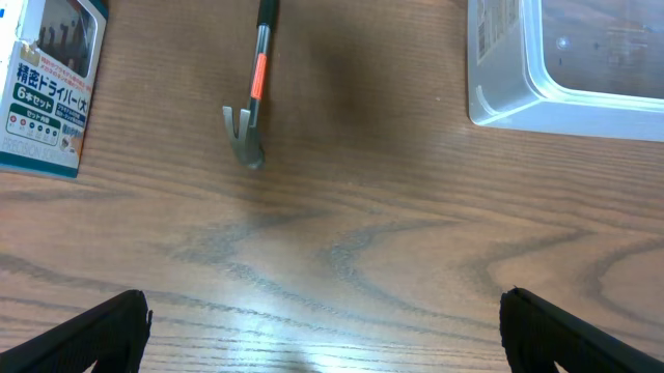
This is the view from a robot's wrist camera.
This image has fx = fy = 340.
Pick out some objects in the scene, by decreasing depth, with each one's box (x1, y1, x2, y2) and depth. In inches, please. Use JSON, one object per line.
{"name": "clear plastic container", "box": [468, 0, 664, 141], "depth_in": 11.4}
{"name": "small claw hammer", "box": [223, 0, 279, 170], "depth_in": 8.3}
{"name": "screwdriver set box", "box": [0, 0, 108, 177], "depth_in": 7.9}

